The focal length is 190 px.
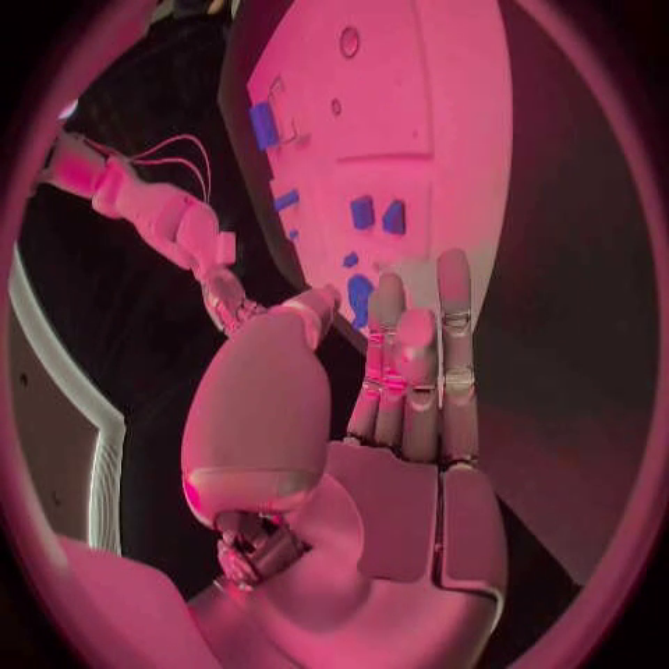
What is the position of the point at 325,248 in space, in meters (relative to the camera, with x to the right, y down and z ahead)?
(-0.020, -0.113, 0.297)

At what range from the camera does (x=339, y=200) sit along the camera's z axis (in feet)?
0.66

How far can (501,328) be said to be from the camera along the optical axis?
0.12 meters

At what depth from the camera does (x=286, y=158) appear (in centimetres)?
24.7

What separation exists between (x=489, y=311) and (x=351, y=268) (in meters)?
0.18

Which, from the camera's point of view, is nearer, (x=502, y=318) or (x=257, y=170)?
(x=502, y=318)

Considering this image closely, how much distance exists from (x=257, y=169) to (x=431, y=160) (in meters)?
0.44

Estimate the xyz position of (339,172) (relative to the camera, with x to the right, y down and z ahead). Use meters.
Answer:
(0.002, -0.141, 0.176)

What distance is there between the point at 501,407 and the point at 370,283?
0.646 feet

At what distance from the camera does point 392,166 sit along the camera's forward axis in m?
0.13

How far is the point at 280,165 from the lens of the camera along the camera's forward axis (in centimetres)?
27.0

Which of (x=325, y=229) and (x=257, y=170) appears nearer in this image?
(x=325, y=229)

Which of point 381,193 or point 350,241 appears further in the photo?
point 350,241

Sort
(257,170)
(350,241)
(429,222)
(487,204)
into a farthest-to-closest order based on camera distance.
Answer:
(257,170)
(350,241)
(429,222)
(487,204)

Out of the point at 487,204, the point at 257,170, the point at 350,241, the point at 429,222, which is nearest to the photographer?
the point at 487,204

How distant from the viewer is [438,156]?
3.73 inches

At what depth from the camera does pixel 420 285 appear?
17.2cm

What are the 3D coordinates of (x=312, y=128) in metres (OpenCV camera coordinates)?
(-0.029, -0.191, 0.168)

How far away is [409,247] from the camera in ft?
0.50

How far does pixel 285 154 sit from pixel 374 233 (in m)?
0.20

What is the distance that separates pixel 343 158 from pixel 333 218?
3.00 inches

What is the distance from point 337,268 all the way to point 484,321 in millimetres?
220

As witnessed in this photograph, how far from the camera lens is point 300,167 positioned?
22.9cm
